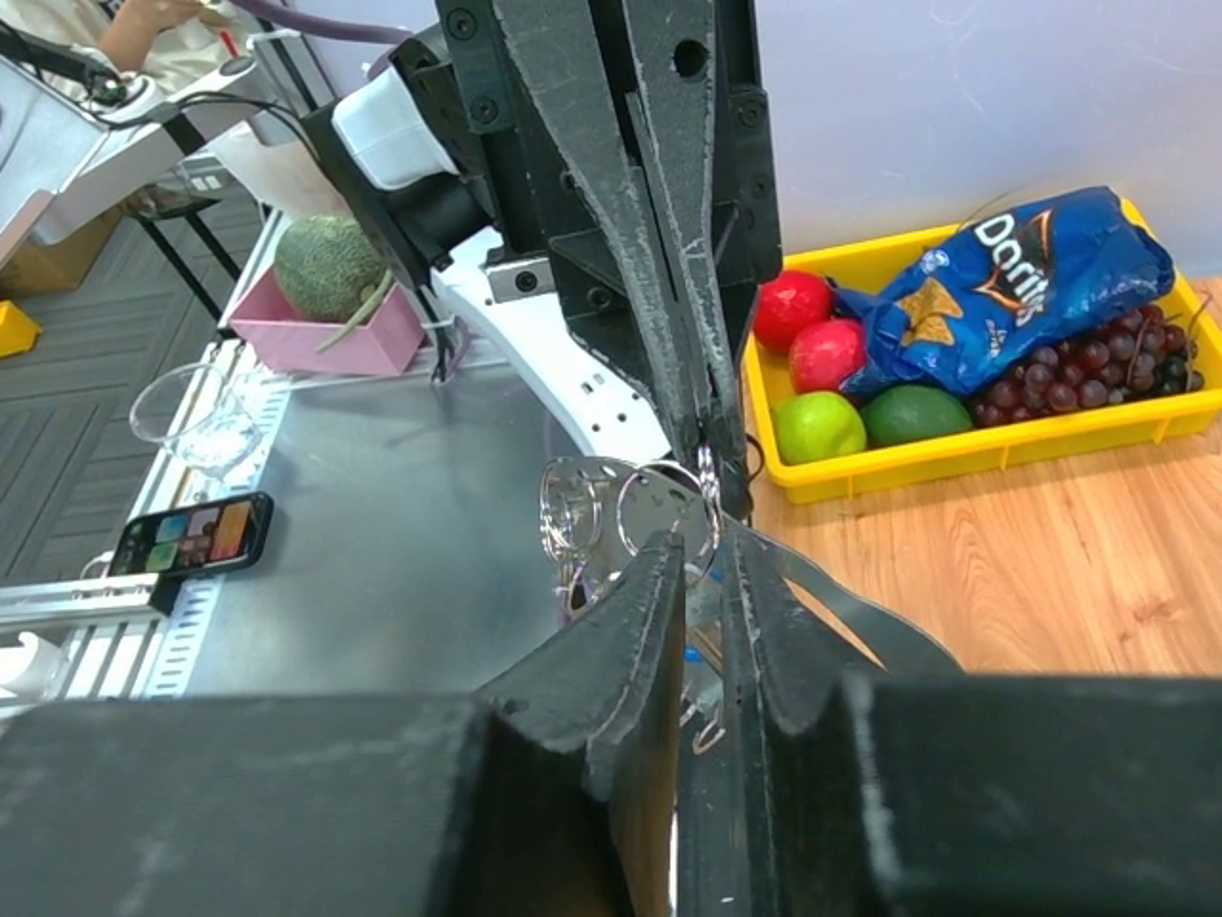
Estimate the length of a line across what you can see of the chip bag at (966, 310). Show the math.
Actual size ≈ 22.3 cm
Opposite edges: (870, 359), (1136, 226)
Apparent size = √((1136 - 870)² + (359 - 226)²) = 297 px
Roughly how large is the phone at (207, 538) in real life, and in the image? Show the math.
Actual size ≈ 14.7 cm
Opposite edges: (114, 558), (267, 526)
Apparent size = √((267 - 114)² + (558 - 526)²) = 156 px
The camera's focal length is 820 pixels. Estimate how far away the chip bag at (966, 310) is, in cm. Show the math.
Distance = focal length × actual size / apparent size = 820 × 22.3 / 297 = 61.6 cm
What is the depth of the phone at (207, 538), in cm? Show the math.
Distance = focal length × actual size / apparent size = 820 × 14.7 / 156 = 77.3 cm
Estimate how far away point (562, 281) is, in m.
0.206
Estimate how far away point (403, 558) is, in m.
0.705
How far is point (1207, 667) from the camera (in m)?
0.550
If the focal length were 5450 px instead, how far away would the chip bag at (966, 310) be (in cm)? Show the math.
Distance = focal length × actual size / apparent size = 5450 × 22.3 / 297 = 409.2 cm
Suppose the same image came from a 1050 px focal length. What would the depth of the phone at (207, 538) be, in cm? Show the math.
Distance = focal length × actual size / apparent size = 1050 × 14.7 / 156 = 98.9 cm
